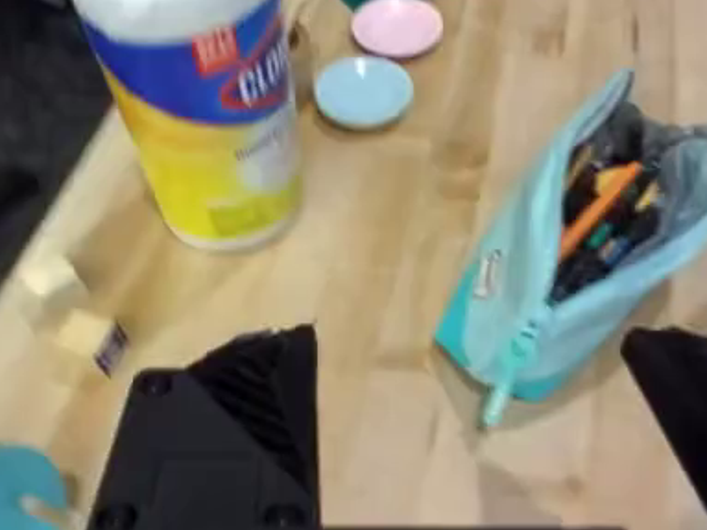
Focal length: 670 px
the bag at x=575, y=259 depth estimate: 43 cm
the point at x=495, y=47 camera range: 60 cm
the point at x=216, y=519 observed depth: 10 cm
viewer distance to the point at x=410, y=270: 47 cm
